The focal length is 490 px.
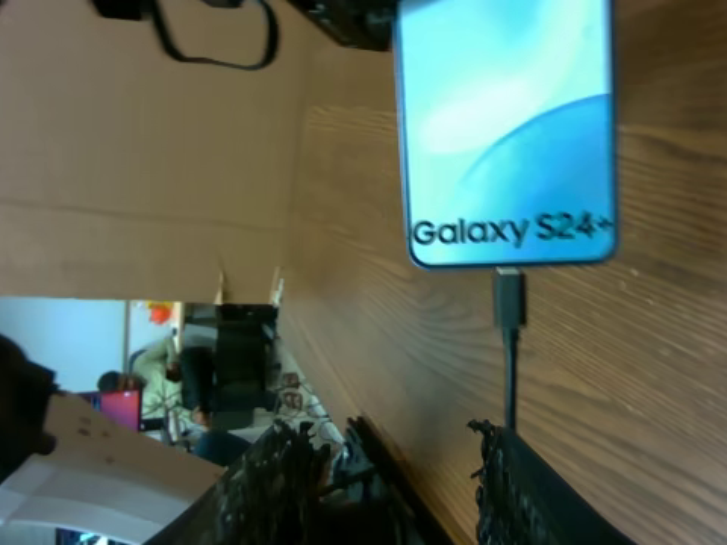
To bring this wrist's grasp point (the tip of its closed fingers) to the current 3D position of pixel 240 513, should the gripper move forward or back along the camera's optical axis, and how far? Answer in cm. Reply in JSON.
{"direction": "back", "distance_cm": 3.4}

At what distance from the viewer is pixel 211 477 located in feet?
1.188

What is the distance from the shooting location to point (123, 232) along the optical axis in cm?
79.9

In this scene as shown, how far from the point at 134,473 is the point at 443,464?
0.254 metres

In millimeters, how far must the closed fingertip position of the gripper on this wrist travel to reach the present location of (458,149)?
114

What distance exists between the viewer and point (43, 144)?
28.58 inches

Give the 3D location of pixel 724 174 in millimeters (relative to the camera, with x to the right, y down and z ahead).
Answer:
(185, -50, 235)

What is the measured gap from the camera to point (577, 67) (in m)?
0.155

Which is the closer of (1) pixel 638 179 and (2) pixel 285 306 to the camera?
(1) pixel 638 179

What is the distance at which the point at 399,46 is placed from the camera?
17.8 centimetres

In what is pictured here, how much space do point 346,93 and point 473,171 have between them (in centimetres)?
56.9

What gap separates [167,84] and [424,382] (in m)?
0.618

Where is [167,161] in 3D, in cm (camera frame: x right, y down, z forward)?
(-31.1, -17.8, 80.6)

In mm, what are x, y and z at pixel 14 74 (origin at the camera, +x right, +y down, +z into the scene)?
(-468, -267, 693)

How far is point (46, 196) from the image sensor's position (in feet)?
2.429

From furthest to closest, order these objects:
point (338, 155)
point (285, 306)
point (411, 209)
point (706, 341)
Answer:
point (285, 306) > point (338, 155) > point (706, 341) > point (411, 209)

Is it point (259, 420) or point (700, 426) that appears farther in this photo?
point (259, 420)

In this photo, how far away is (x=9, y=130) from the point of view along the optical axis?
2.310 feet

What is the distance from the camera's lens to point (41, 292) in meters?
0.762

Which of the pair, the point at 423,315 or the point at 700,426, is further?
the point at 423,315

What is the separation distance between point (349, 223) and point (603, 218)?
0.516m

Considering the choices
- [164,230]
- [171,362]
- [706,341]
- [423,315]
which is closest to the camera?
[706,341]

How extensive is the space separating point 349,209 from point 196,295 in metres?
0.362

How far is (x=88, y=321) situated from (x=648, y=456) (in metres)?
3.154

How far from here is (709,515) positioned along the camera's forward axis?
0.235m

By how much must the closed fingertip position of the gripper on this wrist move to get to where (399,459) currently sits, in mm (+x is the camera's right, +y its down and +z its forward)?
(31, 162, 419)

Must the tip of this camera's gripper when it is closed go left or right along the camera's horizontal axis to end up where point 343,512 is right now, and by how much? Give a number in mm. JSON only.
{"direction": "left", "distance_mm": 25}
